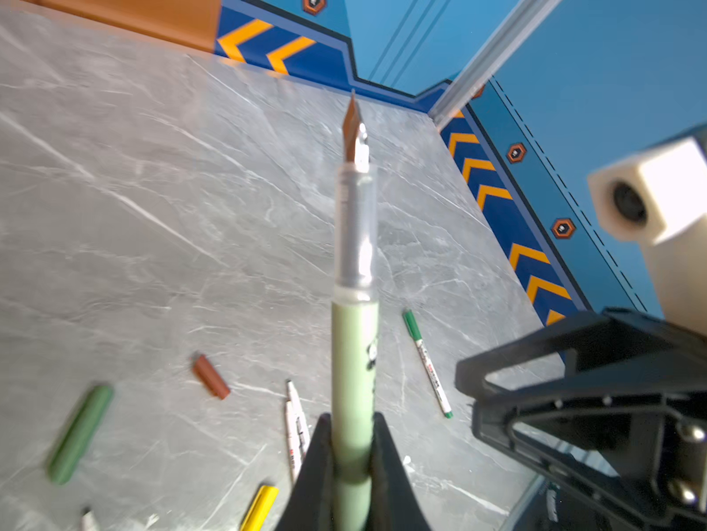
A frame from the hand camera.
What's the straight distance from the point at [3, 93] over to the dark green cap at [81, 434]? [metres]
That's roughly 0.312 metres.
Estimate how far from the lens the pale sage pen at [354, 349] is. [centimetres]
Roughly 7.3 centimetres.
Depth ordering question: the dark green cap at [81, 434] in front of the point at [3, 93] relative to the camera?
yes
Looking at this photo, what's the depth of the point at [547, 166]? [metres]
Somewhere near 0.659 metres.
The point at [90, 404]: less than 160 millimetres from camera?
no
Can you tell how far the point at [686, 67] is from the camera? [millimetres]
I'd estimate 499 millimetres.
